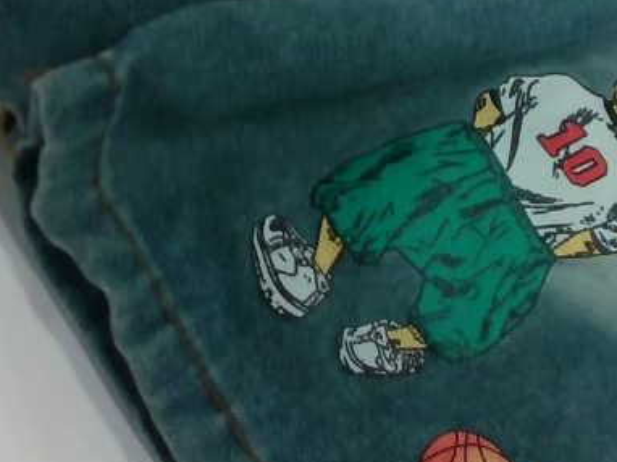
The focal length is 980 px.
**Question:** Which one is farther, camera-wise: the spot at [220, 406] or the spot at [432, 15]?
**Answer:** The spot at [432, 15]

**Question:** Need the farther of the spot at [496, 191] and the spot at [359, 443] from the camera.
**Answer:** The spot at [496, 191]

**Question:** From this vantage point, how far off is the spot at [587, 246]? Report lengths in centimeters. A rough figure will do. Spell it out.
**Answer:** Twenty-seven centimetres

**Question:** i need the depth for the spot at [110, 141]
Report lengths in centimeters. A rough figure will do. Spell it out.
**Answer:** Twenty-one centimetres

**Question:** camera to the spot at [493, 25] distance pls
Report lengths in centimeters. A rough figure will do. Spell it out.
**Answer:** Twenty-seven centimetres

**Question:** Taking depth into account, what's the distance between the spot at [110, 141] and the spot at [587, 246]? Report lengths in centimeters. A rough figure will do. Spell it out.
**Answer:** Fourteen centimetres

